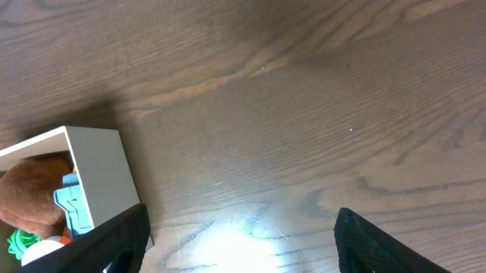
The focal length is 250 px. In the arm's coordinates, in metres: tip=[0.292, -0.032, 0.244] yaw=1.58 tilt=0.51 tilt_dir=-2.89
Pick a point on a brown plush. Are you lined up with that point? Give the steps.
Brown plush: pixel (31, 212)
Spot straight below the gripper: (266, 172)
Error right in the image ≈ -0.288 m
Error up in the image ≈ -0.049 m
Image right, in the arm's axes = (cos(yaw), sin(yaw)) = (cos(1.58), sin(1.58)) = (-0.009, 1.000)
Image up, in the arm's axes = (-sin(yaw), cos(yaw)) = (-1.000, -0.009)
Move = error right × image right + error up × image up = -0.288 × (-0.009, 1.000) + (-0.049) × (-1.000, -0.009) = (0.052, -0.288) m
Target = tip + move = (0.292, -0.032) + (0.052, -0.288) = (0.344, -0.320) m
Distance to move = √(0.052² + (-0.288)²) = 0.293 m
Lined up (within 0.02 m)? 0.293 ≥ 0.02, so no
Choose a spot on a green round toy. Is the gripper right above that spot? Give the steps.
Green round toy: pixel (23, 239)
Spot straight below the gripper: (266, 172)
Error right in the image ≈ -0.331 m
Error up in the image ≈ -0.094 m
Image right, in the arm's axes = (cos(yaw), sin(yaw)) = (cos(1.58), sin(1.58)) = (-0.009, 1.000)
Image up, in the arm's axes = (-sin(yaw), cos(yaw)) = (-1.000, -0.009)
Move = error right × image right + error up × image up = -0.331 × (-0.009, 1.000) + (-0.094) × (-1.000, -0.009) = (0.097, -0.330) m
Target = tip + move = (0.292, -0.032) + (0.097, -0.330) = (0.389, -0.362) m
Distance to move = √(0.097² + (-0.330)²) = 0.344 m
Lined up (within 0.02 m)? 0.344 ≥ 0.02, so no
